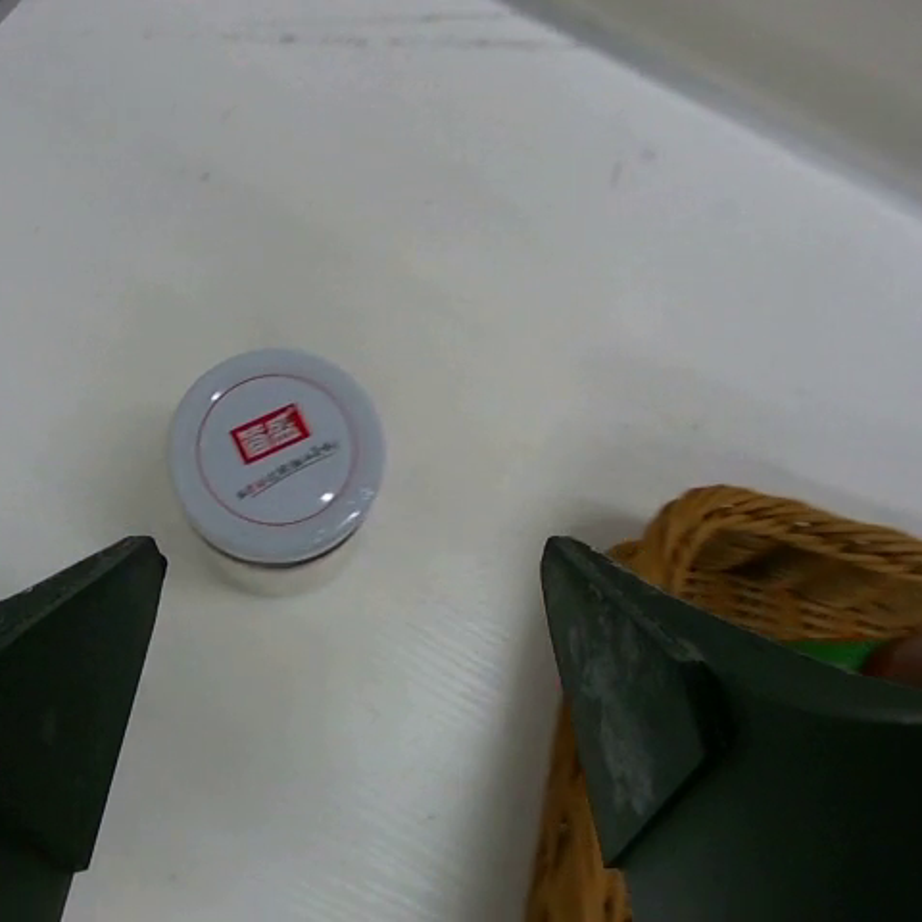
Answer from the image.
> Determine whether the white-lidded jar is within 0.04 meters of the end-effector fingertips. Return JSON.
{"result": false}
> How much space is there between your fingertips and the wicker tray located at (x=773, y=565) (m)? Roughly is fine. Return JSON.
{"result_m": 0.21}
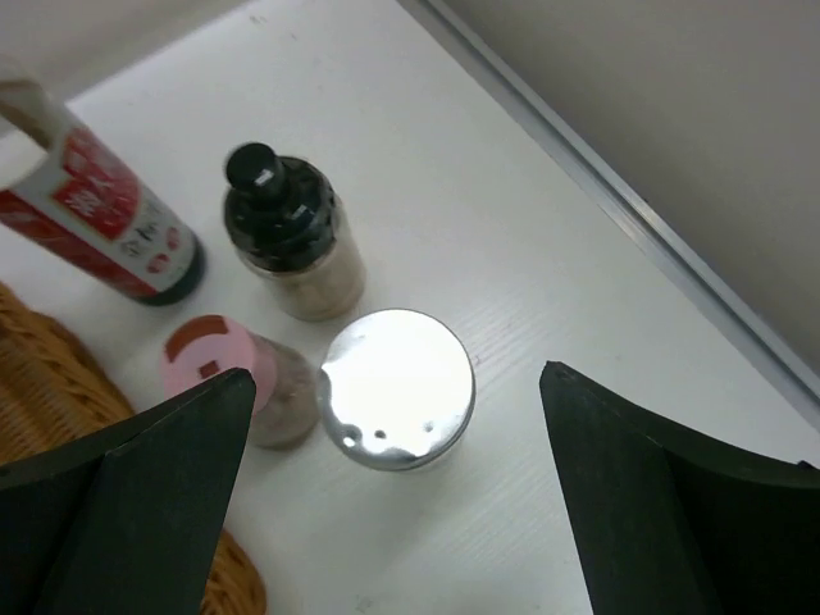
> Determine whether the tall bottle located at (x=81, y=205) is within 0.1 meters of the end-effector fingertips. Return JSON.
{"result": false}
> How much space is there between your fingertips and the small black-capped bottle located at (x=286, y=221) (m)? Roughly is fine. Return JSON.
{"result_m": 0.13}
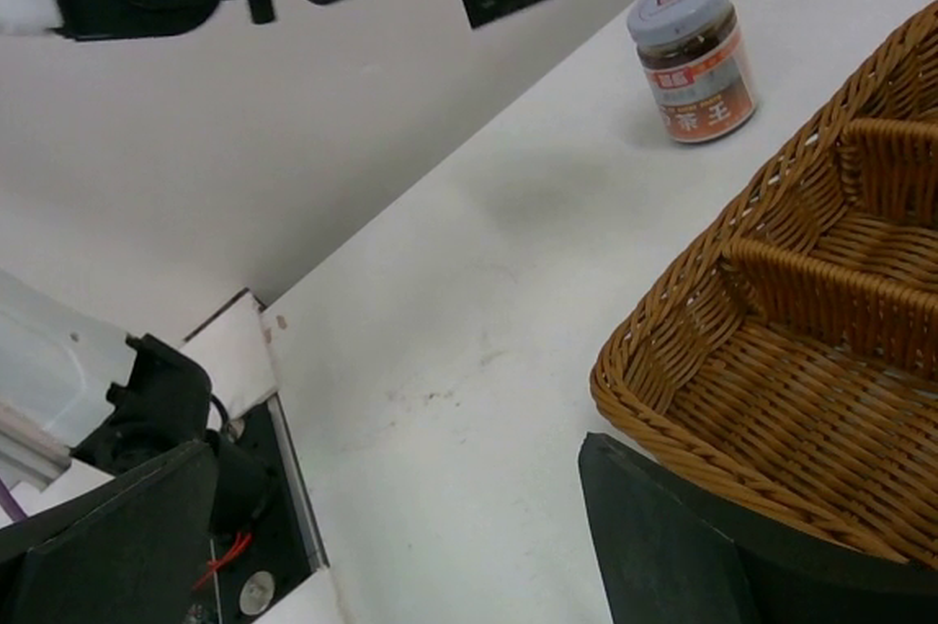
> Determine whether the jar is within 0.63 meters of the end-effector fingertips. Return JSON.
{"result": true}
